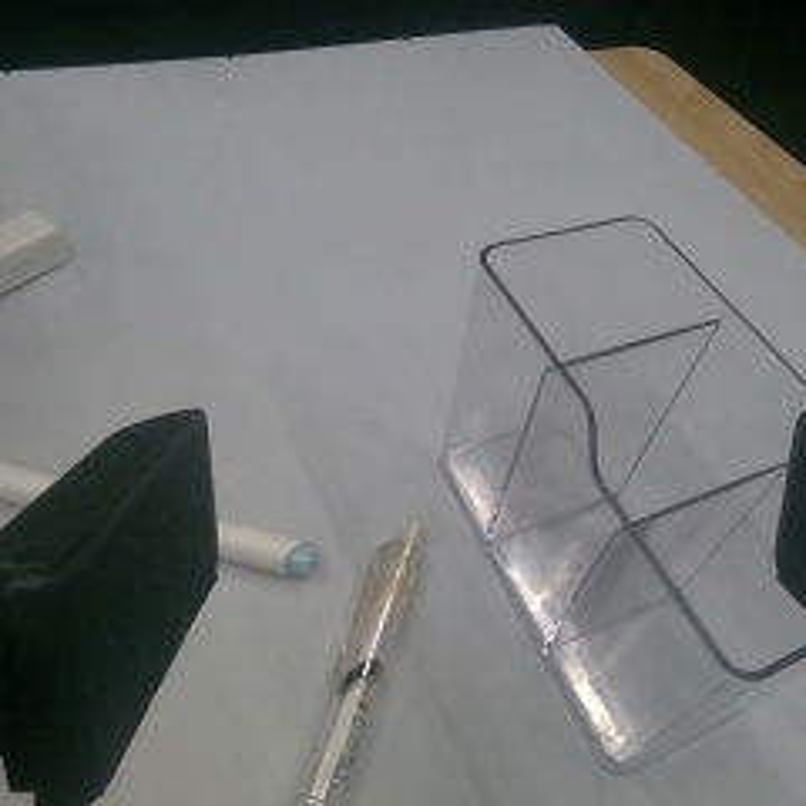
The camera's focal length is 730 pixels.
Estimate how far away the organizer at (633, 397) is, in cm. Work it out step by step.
Actual size ~ 11.5 cm
Edge pixels: (486, 552), (799, 377)
Size in pixels = sqrt((799 - 486)**2 + (552 - 377)**2) = 359 px
Depth = focal length * actual size / size in pixels = 730 * 11.5 / 359 = 23.4 cm
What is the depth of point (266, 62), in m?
0.462
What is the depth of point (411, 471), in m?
0.279
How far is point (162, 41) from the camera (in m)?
0.485
